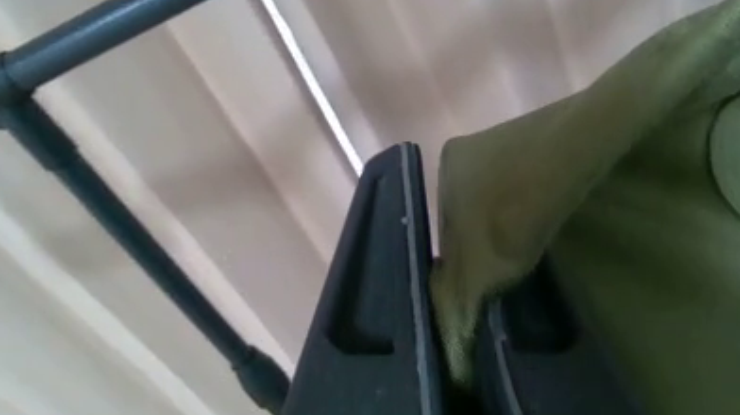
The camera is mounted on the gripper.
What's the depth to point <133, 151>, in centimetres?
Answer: 63.8
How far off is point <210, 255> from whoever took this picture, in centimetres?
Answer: 73.5
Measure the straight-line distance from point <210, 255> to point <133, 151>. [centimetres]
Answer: 16.1
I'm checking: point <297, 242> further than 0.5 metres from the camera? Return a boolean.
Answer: true
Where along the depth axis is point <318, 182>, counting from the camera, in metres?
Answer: 0.678
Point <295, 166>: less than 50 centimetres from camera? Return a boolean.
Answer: false
